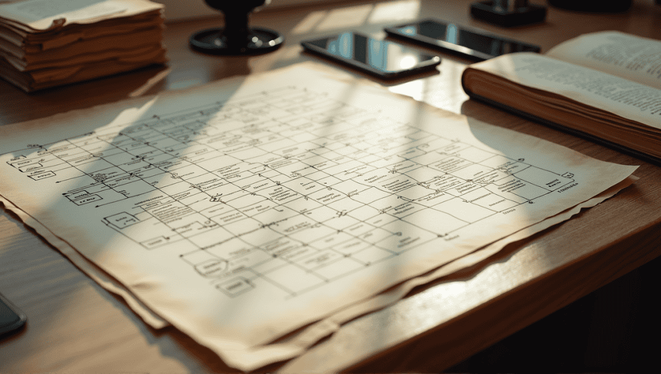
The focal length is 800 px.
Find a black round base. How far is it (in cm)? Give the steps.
Pixel: (224, 48)
Endpoints: (190, 42), (283, 41)
Apparent size = sqrt((283 - 190)^2 + (42 - 41)^2) = 93 px
Real size: about 8.8 cm
Distance = focal length * real size / apparent size = 800 * 8.8 / 93 = 75.7 cm
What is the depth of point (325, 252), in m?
0.461
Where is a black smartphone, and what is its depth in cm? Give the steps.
Pixel: (459, 39)
Endpoints: (385, 28), (539, 52)
Apparent size = sqrt((539 - 385)^2 + (52 - 28)^2) = 156 px
Real size: about 14.9 cm
Distance = focal length * real size / apparent size = 800 * 14.9 / 156 = 76.4 cm
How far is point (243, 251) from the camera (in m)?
0.462
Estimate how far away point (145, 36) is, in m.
0.683
